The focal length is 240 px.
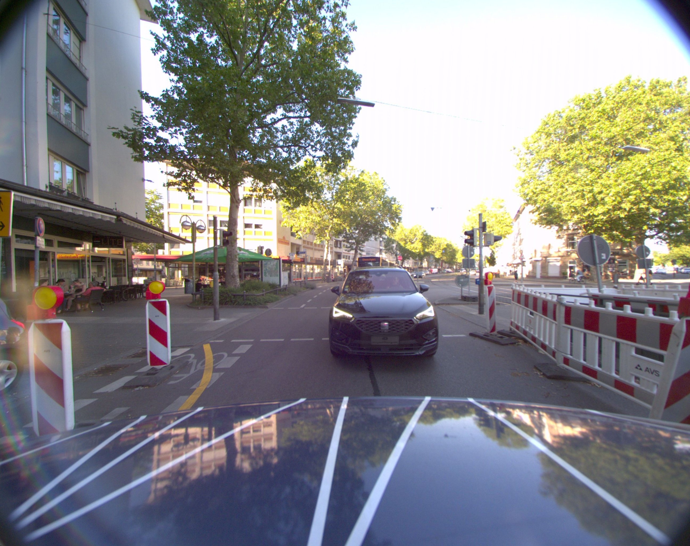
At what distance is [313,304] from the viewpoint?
12.1 metres

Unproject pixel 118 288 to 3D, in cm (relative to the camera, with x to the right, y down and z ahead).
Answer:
(-1252, 68, 1329)

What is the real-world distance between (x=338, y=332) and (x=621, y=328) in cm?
327

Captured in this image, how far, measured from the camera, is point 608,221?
2617 cm

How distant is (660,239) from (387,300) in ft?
152

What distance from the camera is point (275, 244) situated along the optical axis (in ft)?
106

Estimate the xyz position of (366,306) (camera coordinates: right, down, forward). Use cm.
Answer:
(36, 53, 427)

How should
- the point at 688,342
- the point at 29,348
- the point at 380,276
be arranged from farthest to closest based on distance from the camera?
the point at 380,276, the point at 29,348, the point at 688,342

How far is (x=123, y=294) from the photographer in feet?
44.1

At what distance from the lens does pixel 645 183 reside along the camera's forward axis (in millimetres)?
21519

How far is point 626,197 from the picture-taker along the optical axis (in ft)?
81.0

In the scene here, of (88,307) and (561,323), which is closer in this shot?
(561,323)

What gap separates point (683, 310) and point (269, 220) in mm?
33200

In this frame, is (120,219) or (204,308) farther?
(204,308)

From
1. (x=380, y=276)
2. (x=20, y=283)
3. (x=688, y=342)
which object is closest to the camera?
(x=688, y=342)

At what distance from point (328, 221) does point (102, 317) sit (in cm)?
2577

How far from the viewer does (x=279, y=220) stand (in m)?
33.1

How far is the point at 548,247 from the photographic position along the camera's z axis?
4107 cm

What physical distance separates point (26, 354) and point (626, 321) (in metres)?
5.59

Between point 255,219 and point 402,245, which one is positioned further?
point 402,245

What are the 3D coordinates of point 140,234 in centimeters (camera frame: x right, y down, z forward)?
(-1063, -212, 1255)

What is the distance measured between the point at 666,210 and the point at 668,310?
121 ft

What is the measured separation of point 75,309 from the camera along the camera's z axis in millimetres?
9069
